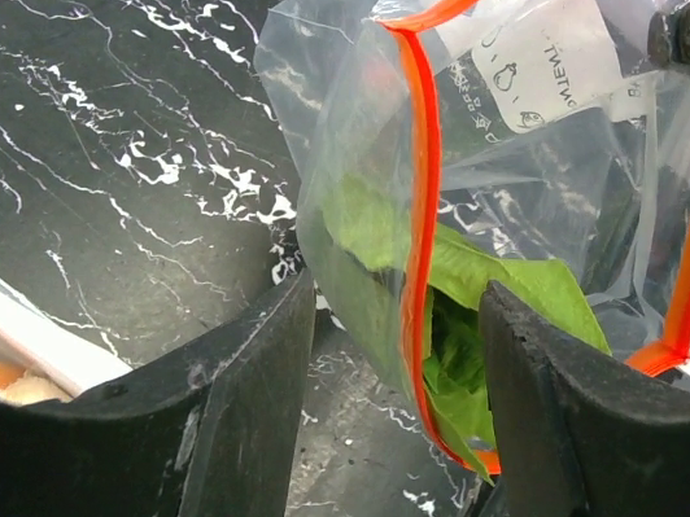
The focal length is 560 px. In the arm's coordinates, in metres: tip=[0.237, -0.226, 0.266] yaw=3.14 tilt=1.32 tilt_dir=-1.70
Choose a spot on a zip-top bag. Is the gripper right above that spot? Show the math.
Zip-top bag: at (509, 90)
Going straight down, the gripper lands at: (393, 289)
Gap right in the picture: about 0.020 m
Gap up in the picture: about 0.051 m
Picture right, in the arm's axes = (cos(yaw), sin(yaw)) = (cos(3.14), sin(3.14)) = (-1.000, 0.002)
Picture up, in the arm's axes = (-sin(yaw), cos(yaw)) = (-0.002, -1.000)
Move = gap right * picture right + gap up * picture up = 0.020 * (-1.000, 0.002) + 0.051 * (-0.002, -1.000) = (-0.020, -0.051) m
New position = tip + move = (0.237, -0.226) + (-0.020, -0.051) = (0.217, -0.277) m
Length of the move = sqrt((-0.020)^2 + (-0.051)^2) = 0.055 m
Lined up (within 0.02 m)? 0.055 >= 0.02, so no
